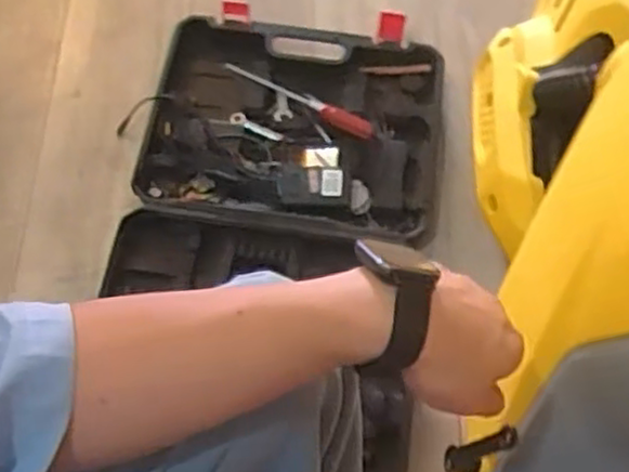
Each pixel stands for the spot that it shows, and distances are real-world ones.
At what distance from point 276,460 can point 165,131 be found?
0.702 metres

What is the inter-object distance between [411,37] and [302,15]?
19.3 cm

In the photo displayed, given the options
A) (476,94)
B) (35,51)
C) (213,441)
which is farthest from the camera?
(35,51)

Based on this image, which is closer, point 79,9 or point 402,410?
point 402,410

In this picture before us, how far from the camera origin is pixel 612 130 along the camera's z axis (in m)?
0.633

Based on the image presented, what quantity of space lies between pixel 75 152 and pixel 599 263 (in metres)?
0.807

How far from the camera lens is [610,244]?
574 millimetres

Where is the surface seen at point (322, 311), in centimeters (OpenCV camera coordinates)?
(0.4, 4.0, 40.4)

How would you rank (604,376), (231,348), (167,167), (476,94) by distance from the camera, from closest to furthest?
(231,348)
(604,376)
(476,94)
(167,167)

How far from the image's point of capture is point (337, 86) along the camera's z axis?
1154 millimetres

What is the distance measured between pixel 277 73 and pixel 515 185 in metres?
0.497

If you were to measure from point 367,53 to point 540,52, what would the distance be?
354 millimetres

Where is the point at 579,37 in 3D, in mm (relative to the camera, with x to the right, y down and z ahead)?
(285, -214, 828)

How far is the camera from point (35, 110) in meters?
1.174

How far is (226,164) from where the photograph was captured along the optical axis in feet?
3.580

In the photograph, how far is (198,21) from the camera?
45.59 inches

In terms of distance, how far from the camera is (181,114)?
110.2cm

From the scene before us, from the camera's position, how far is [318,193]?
1.059 metres

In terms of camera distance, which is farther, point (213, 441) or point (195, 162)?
point (195, 162)

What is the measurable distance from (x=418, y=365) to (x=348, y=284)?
5.8 centimetres

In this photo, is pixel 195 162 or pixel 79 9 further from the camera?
pixel 79 9

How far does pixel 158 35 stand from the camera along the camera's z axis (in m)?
1.158

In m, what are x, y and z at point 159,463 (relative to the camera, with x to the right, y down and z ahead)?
(-0.090, 0.132, 0.444)
